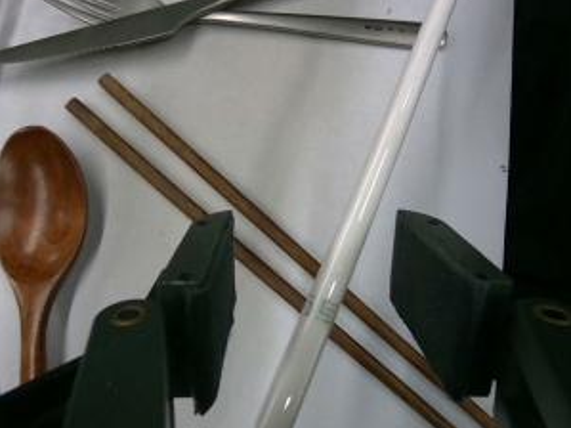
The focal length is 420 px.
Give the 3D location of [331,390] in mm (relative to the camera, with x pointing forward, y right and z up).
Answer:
(162, 18, -69)

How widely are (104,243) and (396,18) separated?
0.556ft

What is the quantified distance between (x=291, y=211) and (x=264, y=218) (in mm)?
13

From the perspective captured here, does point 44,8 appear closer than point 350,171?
No

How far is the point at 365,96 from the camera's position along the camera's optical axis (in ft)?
0.618

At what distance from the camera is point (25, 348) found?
0.521 ft

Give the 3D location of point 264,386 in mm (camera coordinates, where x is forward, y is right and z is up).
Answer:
(164, -8, -68)

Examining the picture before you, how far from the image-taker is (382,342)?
165mm

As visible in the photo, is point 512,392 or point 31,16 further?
point 31,16

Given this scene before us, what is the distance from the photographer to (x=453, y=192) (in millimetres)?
177

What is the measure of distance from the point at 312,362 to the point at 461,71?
16.2cm

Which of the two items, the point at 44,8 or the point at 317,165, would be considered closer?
the point at 317,165

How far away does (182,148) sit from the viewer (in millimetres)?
181

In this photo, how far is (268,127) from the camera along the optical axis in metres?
0.187

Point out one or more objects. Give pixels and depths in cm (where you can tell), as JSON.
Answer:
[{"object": "white chopstick", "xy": [373, 176]}, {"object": "wooden spoon", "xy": [37, 199], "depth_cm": 16.7}, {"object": "knife", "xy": [125, 33], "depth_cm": 18.8}]

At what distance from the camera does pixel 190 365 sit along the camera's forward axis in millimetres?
72

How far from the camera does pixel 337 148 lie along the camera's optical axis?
18.3cm

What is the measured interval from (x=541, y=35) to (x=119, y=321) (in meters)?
0.265
